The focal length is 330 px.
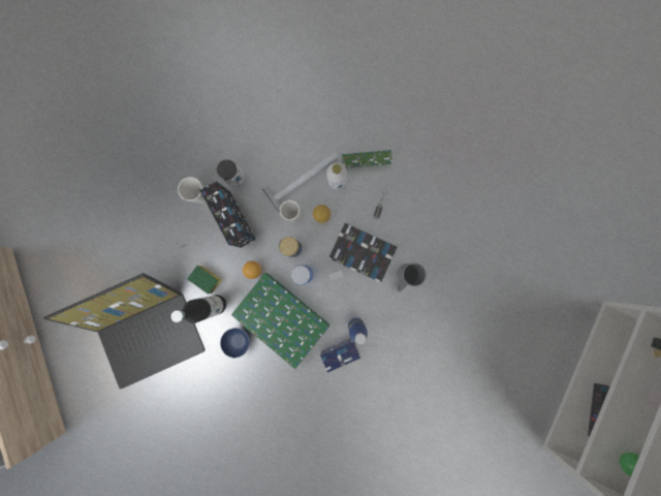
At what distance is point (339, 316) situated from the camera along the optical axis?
120.8cm

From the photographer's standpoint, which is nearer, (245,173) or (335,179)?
(335,179)

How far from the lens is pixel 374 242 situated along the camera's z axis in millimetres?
1196

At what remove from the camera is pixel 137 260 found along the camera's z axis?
4.063ft

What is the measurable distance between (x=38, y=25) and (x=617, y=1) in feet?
7.32

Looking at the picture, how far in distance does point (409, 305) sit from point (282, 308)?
17.92 inches

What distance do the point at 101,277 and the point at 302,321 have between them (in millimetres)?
769

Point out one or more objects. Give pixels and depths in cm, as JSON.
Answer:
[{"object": "box", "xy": [367, 158], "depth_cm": 120.7}, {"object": "bowl", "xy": [234, 342], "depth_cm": 120.7}, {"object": "cup", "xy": [191, 190], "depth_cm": 122.6}, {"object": "bottle", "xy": [200, 309], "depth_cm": 101.5}]

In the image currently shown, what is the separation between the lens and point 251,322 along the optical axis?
3.812 ft

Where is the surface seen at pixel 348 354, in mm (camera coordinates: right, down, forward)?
(61, 361, 1126)

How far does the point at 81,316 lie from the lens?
1.09 meters

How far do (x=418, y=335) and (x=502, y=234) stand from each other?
47.8 cm

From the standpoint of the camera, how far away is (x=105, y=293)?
1.04m

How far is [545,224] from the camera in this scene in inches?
47.75

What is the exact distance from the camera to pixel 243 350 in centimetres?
119.4

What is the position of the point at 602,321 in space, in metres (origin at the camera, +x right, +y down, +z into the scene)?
(0.956, 0.259, 1.171)

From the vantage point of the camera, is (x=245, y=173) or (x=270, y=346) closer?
(x=270, y=346)
